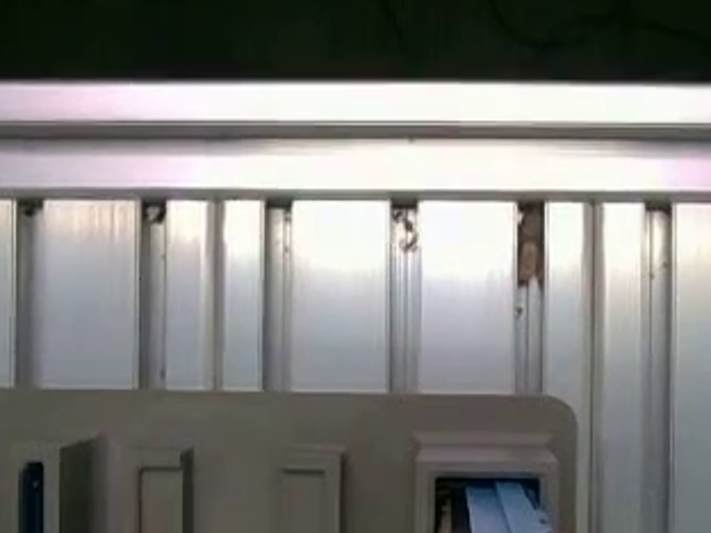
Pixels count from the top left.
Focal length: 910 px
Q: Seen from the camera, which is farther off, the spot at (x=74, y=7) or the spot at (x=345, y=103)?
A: the spot at (x=74, y=7)
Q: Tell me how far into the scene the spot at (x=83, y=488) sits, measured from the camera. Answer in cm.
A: about 27.7 centimeters
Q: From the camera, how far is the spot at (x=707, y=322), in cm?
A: about 27.4 centimeters
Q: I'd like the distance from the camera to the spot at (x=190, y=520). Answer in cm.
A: about 27.8 centimeters
